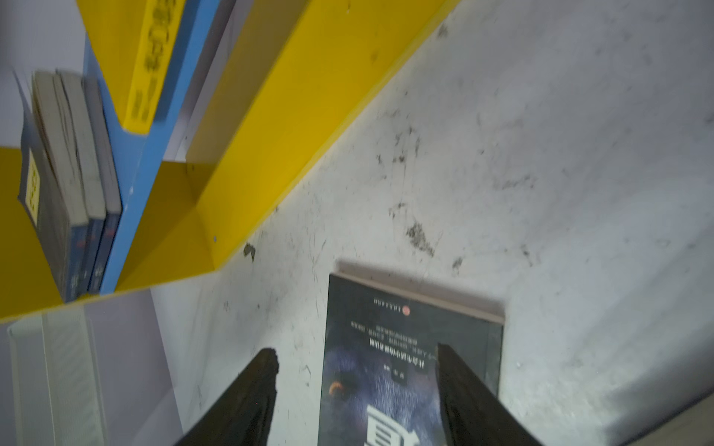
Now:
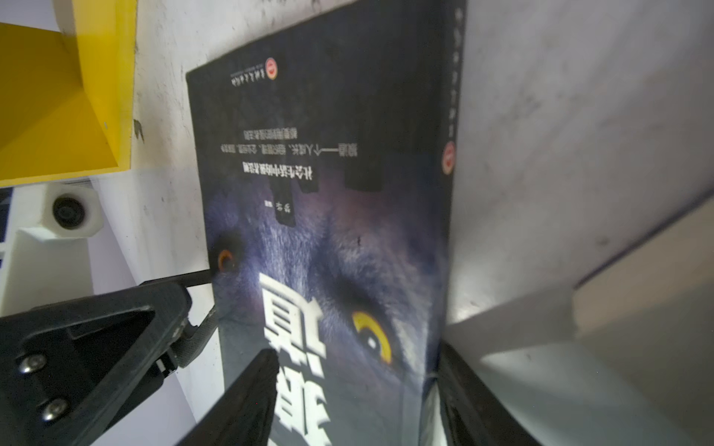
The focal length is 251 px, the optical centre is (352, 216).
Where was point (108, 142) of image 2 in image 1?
[210, 250]
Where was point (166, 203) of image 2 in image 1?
[261, 309]
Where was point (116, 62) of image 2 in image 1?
[255, 213]
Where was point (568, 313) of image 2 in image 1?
out of view
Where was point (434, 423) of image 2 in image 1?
out of view
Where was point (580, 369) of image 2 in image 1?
out of view
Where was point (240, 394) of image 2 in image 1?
on the gripper
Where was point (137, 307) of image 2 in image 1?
moved
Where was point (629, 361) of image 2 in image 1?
out of view
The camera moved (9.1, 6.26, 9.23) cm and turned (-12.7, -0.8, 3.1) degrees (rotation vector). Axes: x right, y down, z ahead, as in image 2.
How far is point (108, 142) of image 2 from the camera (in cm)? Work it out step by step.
Match in image 1: (210, 250)
Lens distortion: small
With the camera's turn undone = (210, 250) rotated by (12.7, 0.8, -3.1) degrees = (216, 202)
Shift in x = 216 - 108 = 108 px
Pixels from centre = 216 - 352 = -136 px
Depth = (focal length * move right - pixels from centre * move ahead) / shift = (251 * 9.1 - (-136) * 9.23) / 108 = (2284.1 - (-1255.28)) / 108 = 3539.38 / 108 = 32.8 cm
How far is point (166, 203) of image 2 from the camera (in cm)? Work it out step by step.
Match in image 1: (261, 309)
Lens distortion: small
With the camera's turn undone = (261, 309) rotated by (12.7, 0.8, -3.1) degrees = (273, 254)
Shift in x = 273 - 166 = 107 px
Pixels from centre = 273 - 352 = -79 px
Depth = (focal length * move right - pixels from centre * move ahead) / shift = (251 * 9.1 - (-79) * 9.23) / 107 = (2284.1 - (-729.17)) / 107 = 3013.27 / 107 = 28.2 cm
